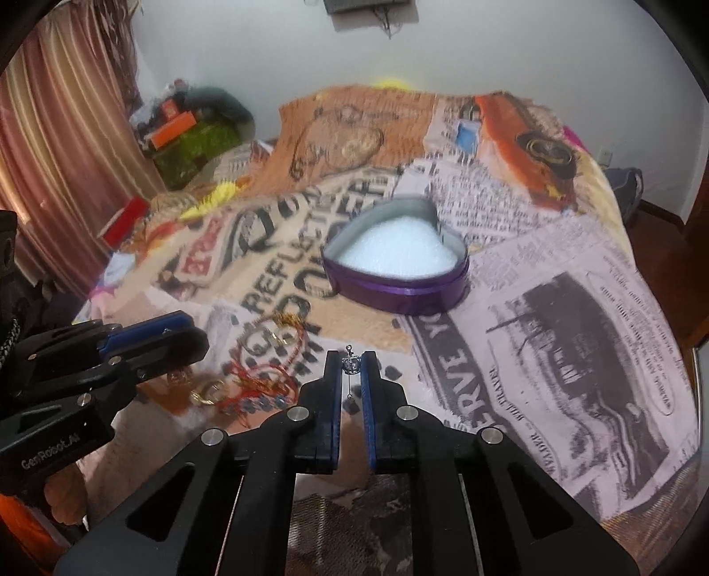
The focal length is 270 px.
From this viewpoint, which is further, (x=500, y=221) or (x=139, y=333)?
(x=500, y=221)

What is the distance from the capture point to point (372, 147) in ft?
1.584

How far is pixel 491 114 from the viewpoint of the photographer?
19.27 inches

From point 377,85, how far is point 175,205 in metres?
1.090

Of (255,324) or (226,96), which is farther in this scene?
(226,96)

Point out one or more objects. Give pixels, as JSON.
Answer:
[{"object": "small silver pendant", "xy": [352, 364]}]

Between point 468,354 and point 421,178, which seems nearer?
point 468,354

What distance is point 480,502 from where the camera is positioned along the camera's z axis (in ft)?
0.154

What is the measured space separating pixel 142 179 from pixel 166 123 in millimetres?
469

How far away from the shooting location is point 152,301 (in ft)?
0.808

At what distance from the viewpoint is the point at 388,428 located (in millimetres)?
71

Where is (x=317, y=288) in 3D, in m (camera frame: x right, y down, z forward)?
(-0.021, -0.004, 0.211)

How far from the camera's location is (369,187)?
0.891ft

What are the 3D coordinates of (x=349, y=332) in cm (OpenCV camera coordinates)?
(0.3, 2.6, 17.8)

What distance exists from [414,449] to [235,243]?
11.68 inches

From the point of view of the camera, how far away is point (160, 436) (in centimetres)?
12.8

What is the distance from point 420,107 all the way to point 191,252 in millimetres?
632

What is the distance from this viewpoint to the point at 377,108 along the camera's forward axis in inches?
20.14
